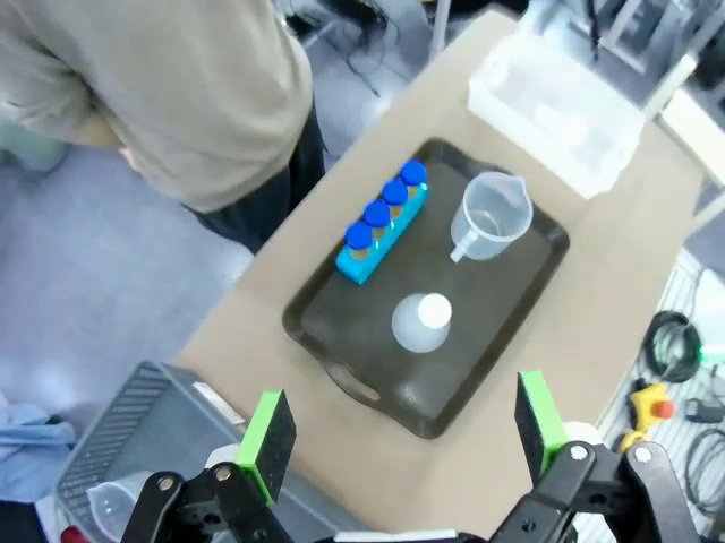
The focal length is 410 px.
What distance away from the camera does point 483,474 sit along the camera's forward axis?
21.87 inches

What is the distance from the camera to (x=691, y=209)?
640mm

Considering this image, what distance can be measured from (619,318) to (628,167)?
0.294 meters

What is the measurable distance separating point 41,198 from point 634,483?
247.3 cm

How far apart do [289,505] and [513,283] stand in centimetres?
48.0

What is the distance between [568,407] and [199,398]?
541 millimetres

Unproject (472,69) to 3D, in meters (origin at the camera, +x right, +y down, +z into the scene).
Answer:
(0.203, -0.398, 0.698)

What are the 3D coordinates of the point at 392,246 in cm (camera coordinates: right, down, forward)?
(3.9, -4.9, 62.3)

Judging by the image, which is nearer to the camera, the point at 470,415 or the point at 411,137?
the point at 470,415

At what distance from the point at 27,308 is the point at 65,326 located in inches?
12.27

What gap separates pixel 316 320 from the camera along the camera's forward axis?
0.603 meters

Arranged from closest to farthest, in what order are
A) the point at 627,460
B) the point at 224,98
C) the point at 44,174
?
the point at 627,460 → the point at 224,98 → the point at 44,174

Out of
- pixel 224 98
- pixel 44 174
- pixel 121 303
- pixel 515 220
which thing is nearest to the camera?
pixel 224 98

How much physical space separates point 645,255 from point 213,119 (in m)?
0.743

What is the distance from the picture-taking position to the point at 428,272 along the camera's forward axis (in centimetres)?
61.6

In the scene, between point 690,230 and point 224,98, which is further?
point 690,230

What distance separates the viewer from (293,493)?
443mm

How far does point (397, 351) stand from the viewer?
59.3 centimetres

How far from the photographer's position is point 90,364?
1507mm

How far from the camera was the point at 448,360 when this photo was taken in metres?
0.589

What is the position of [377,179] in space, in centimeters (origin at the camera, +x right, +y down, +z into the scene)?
(1.8, -16.0, 65.2)

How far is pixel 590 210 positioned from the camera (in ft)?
2.099

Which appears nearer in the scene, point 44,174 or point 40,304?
point 40,304
